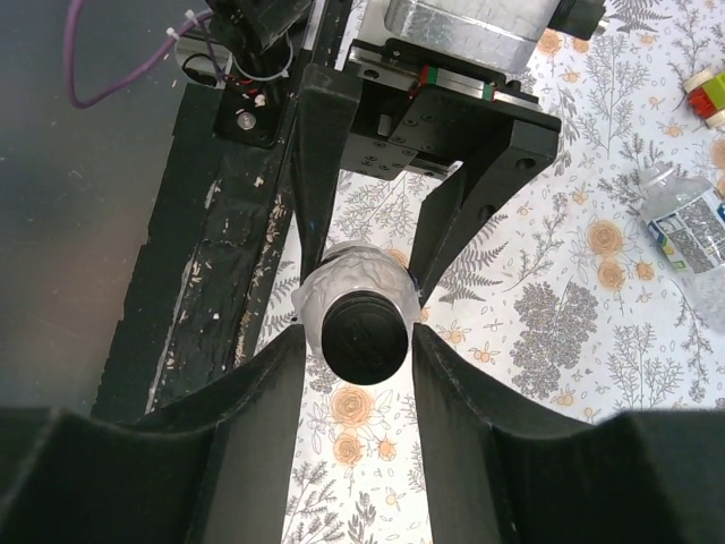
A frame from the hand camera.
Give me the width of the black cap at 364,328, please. Somewhere near 2.9 cm.
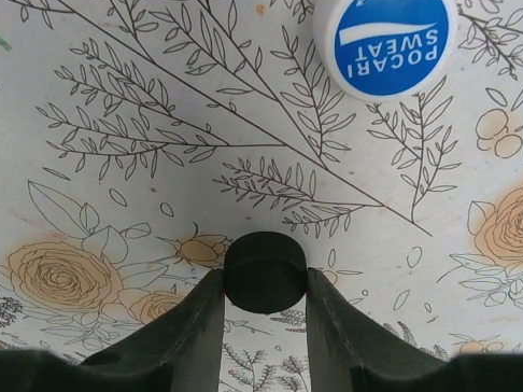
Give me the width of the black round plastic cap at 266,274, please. Somewhere near 2.8 cm.
